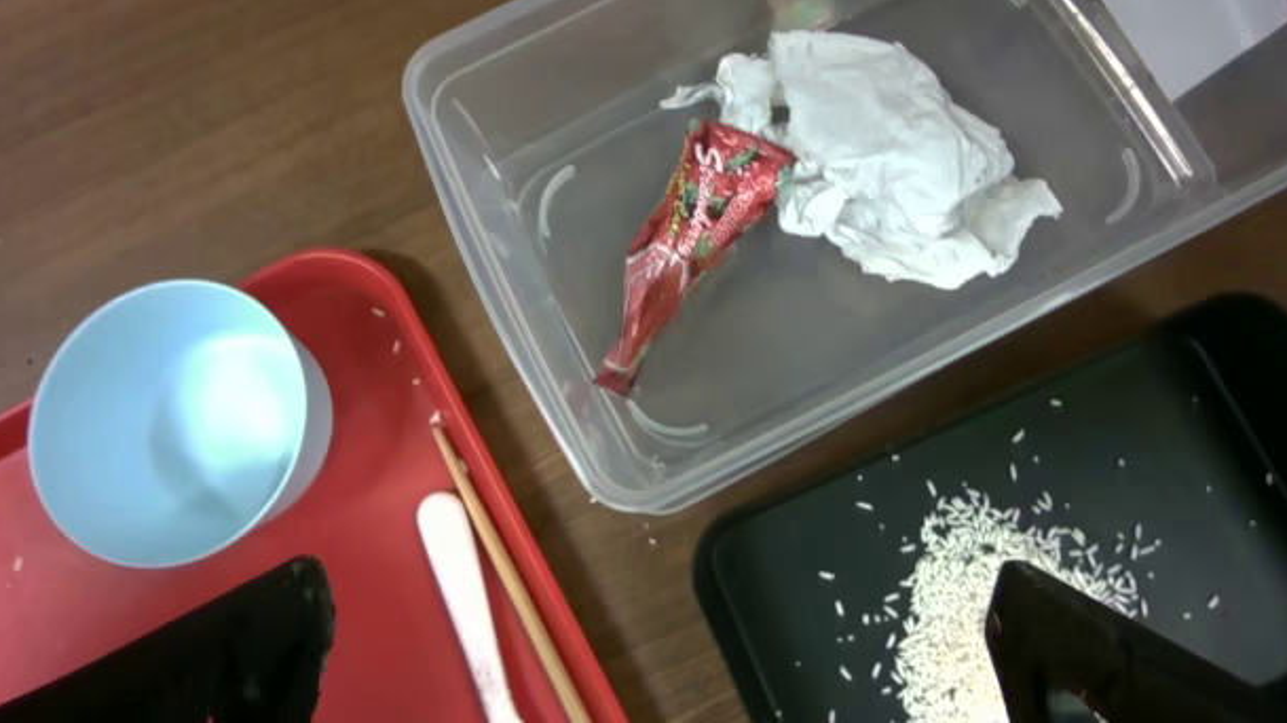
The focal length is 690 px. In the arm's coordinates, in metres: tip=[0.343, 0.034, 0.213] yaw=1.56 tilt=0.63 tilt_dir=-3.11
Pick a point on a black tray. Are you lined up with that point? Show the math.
Black tray: at (1199, 413)
Spot straight below the gripper: (675, 515)
Error right in the picture ≈ 0.240 m
Error up in the picture ≈ 0.048 m
Picture right, in the arm's axes = (cos(yaw), sin(yaw)) = (cos(1.56), sin(1.56)) = (0.011, 1.000)
Picture up, in the arm's axes = (-sin(yaw), cos(yaw)) = (-1.000, 0.011)
Move = error right * picture right + error up * picture up = 0.240 * (0.011, 1.000) + 0.048 * (-1.000, 0.011) = (-0.045, 0.241) m
Target = tip + move = (0.343, 0.034) + (-0.045, 0.241) = (0.298, 0.275) m
Distance to move = sqrt((-0.045)^2 + 0.241^2) = 0.245 m
Lined up (within 0.02 m)? 0.245 >= 0.02, so no
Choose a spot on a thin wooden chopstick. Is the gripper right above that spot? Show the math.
Thin wooden chopstick: at (504, 565)
Spot straight below the gripper: (675, 515)
Error right in the picture ≈ -0.076 m
Error up in the picture ≈ -0.022 m
Picture right, in the arm's axes = (cos(yaw), sin(yaw)) = (cos(1.56), sin(1.56)) = (0.011, 1.000)
Picture up, in the arm's axes = (-sin(yaw), cos(yaw)) = (-1.000, 0.011)
Move = error right * picture right + error up * picture up = -0.076 * (0.011, 1.000) + (-0.022) * (-1.000, 0.011) = (0.021, -0.076) m
Target = tip + move = (0.343, 0.034) + (0.021, -0.076) = (0.364, -0.042) m
Distance to move = sqrt(0.021^2 + (-0.076)^2) = 0.079 m
Lined up (within 0.02 m)? 0.079 >= 0.02, so no
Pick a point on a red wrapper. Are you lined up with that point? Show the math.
Red wrapper: at (734, 163)
Spot straight below the gripper: (675, 515)
Error right in the picture ≈ 0.026 m
Error up in the picture ≈ 0.159 m
Picture right, in the arm's axes = (cos(yaw), sin(yaw)) = (cos(1.56), sin(1.56)) = (0.011, 1.000)
Picture up, in the arm's axes = (-sin(yaw), cos(yaw)) = (-1.000, 0.011)
Move = error right * picture right + error up * picture up = 0.026 * (0.011, 1.000) + 0.159 * (-1.000, 0.011) = (-0.159, 0.028) m
Target = tip + move = (0.343, 0.034) + (-0.159, 0.028) = (0.184, 0.062) m
Distance to move = sqrt((-0.159)^2 + 0.028^2) = 0.161 m
Lined up (within 0.02 m)? 0.161 >= 0.02, so no
